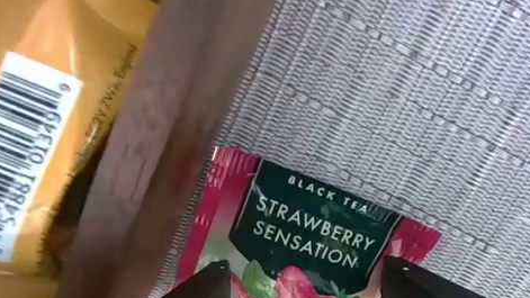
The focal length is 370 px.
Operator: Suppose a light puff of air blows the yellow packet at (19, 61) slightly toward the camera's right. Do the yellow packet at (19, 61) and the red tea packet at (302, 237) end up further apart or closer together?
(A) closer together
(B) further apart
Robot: A
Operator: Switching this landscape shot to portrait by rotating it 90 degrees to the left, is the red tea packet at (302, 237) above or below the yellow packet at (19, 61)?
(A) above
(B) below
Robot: A
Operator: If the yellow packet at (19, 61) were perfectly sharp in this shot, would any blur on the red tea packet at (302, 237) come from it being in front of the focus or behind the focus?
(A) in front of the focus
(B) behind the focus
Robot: B
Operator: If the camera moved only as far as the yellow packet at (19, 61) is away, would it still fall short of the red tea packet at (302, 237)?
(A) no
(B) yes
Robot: B
